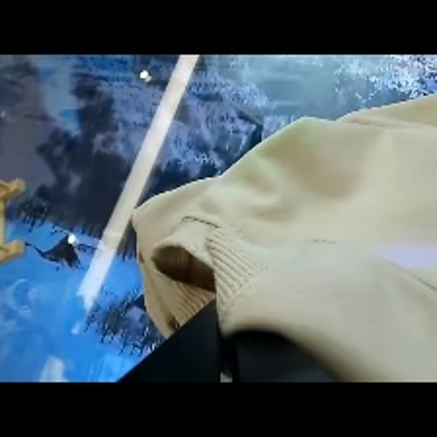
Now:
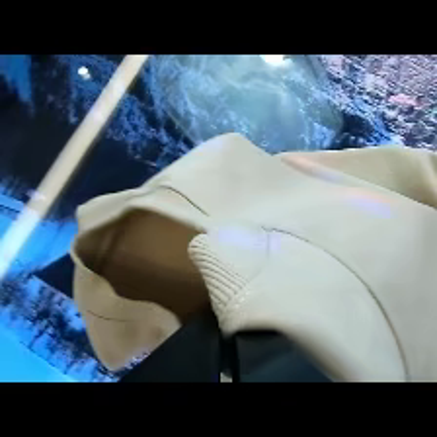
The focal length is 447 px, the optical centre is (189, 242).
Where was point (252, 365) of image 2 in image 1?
on the gripper
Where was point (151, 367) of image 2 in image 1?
on the gripper
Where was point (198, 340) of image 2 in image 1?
on the gripper
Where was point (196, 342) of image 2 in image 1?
on the gripper
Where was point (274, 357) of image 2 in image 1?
on the gripper
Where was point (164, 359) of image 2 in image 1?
on the gripper
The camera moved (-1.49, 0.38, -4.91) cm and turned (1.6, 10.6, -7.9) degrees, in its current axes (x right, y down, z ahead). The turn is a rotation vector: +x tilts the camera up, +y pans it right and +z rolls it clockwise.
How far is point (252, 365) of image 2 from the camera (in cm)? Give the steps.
Match in image 1: it moves with the camera, so can't triangulate
Estimated depth ~ 11.2 cm
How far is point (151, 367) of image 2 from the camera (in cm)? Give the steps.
Match in image 1: it moves with the camera, so can't triangulate
Estimated depth ~ 10.9 cm
